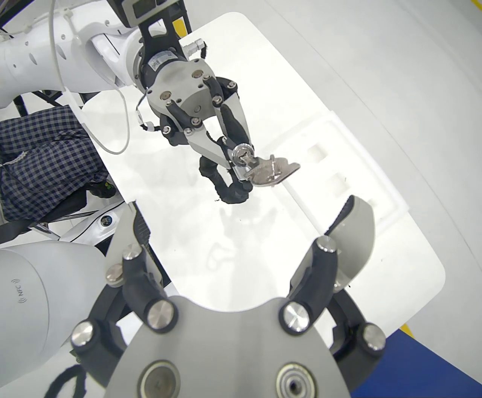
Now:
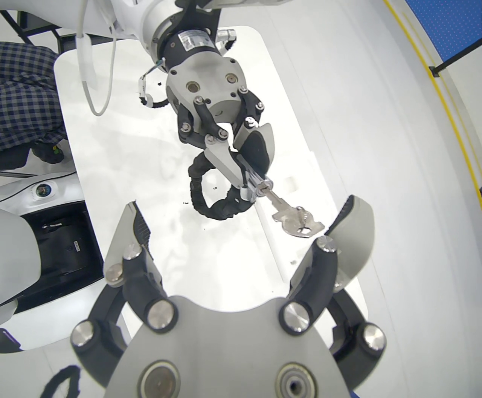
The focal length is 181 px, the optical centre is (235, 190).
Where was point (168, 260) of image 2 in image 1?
[216, 255]
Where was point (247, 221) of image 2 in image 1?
[280, 202]
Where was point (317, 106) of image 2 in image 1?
[333, 61]
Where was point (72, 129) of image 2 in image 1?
[110, 164]
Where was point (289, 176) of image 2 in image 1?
[313, 145]
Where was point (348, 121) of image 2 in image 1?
[374, 64]
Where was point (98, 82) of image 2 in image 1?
[117, 119]
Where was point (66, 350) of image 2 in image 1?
hidden
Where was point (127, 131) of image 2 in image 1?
[151, 152]
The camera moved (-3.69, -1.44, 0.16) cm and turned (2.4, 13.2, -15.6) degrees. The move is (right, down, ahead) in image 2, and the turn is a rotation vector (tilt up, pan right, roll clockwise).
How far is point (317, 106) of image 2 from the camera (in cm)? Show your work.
In image 1: (333, 61)
Lens distortion: too large to triangulate
Depth ≈ 133.8 cm
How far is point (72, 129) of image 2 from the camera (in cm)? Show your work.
In image 1: (110, 164)
Lens distortion: too large to triangulate
Depth ≈ 40.7 cm
